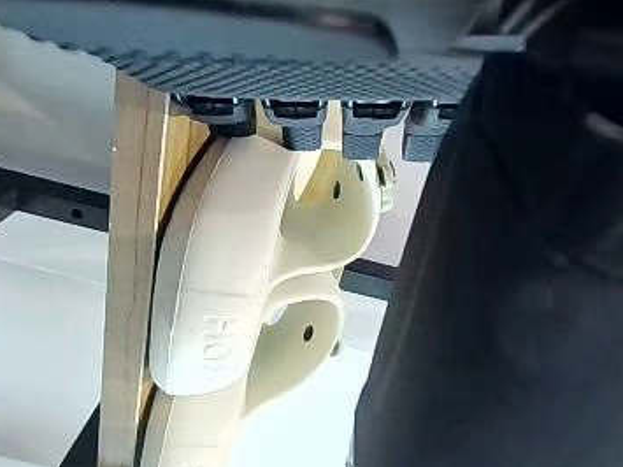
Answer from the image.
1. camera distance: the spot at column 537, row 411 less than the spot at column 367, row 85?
yes
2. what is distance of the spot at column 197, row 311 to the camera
~15.1 centimetres
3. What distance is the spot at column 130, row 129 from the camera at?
~12.1 centimetres
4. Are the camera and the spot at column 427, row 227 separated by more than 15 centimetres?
no
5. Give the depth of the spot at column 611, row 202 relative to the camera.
~4.4 centimetres
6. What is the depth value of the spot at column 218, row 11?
~5.5 centimetres
